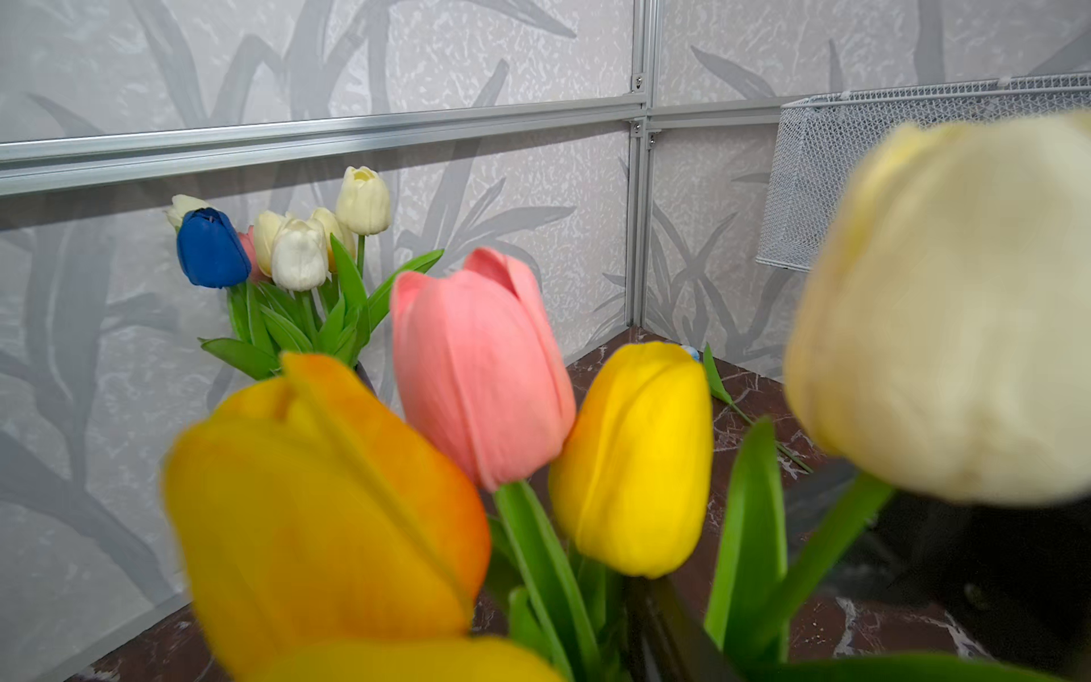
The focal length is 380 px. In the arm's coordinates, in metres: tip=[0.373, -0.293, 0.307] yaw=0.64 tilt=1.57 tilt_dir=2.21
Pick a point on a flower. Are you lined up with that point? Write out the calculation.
Flower: at (479, 365)
Spot straight below the gripper: (540, 561)
Offset right in the image: about -0.007 m
Offset up in the image: about 0.001 m
Image right, in the arm's axes = (cos(yaw), sin(yaw)) = (cos(0.64), sin(0.64)) = (0.802, 0.597)
Image up, in the arm's axes = (-sin(yaw), cos(yaw)) = (-0.597, 0.802)
Move = offset right * image right + offset up * image up = -0.007 * (0.802, 0.597) + 0.001 * (-0.597, 0.802) = (-0.006, -0.003) m
Target = tip + move = (0.373, -0.293) + (-0.006, -0.003) = (0.367, -0.296) m
Distance to move = sqrt((-0.006)^2 + (-0.003)^2) = 0.007 m
Lined up (within 0.02 m)? 0.007 < 0.02, so yes
